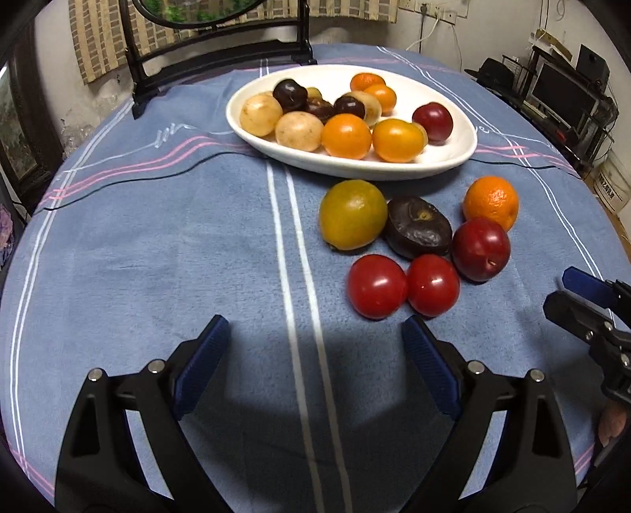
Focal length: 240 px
Input: Hey, how wide's the red cherry tomato at (378, 282)? (Unit: cm) Leave out the unit.
Output: 2.9
Input: What does the yellow-green fruit at (353, 210) measure across? (Unit: cm) Leave out the unit.
Output: 3.8
Input: Which has the larger depth value, the dark wrinkled fruit at (415, 230) or the red cherry tomato at (378, 282)?
Output: dark wrinkled fruit
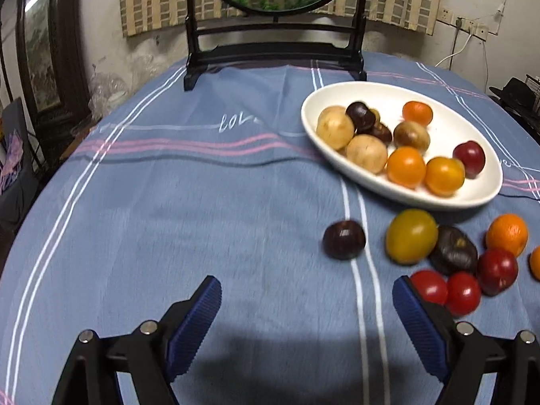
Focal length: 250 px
Input: What does the dark wrinkled fruit at (344, 237) measure across? (Unit: cm) Leave out the unit.
Output: 3.0
Input: Which has the larger depth value, the small round dark purple fruit at (362, 117) or the white oval plate at (449, 130)?
Output: white oval plate
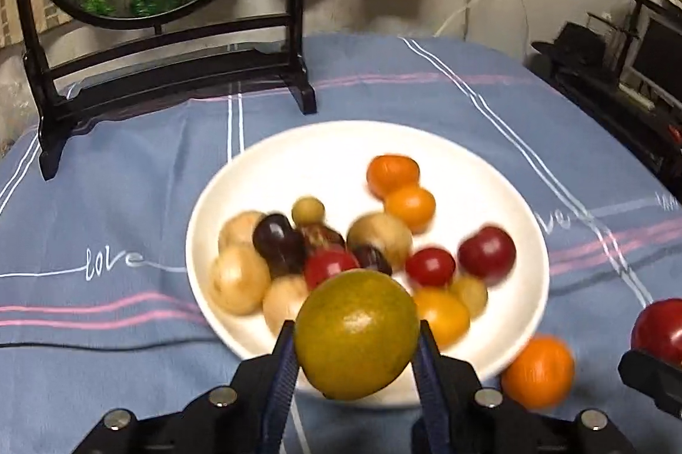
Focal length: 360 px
Input: Which has the larger depth value, the yellow-green fruit at (358, 324) or the red fruit at (486, 255)?
Output: red fruit
